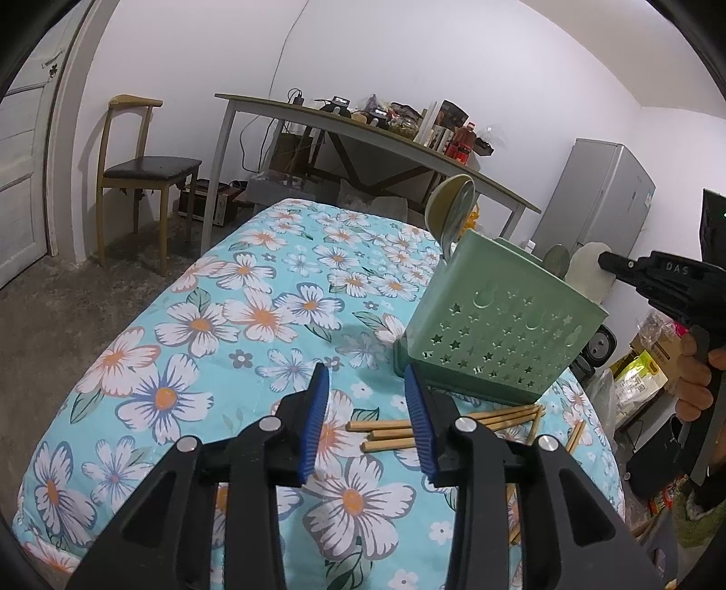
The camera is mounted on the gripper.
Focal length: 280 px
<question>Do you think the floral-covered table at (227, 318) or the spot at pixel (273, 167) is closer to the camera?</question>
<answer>The floral-covered table at (227, 318)</answer>
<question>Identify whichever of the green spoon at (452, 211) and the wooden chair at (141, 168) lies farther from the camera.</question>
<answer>The wooden chair</answer>
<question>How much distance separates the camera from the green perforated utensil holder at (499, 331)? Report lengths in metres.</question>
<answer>0.221 m</answer>
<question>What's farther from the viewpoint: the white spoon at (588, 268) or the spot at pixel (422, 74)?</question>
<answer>The spot at pixel (422, 74)</answer>
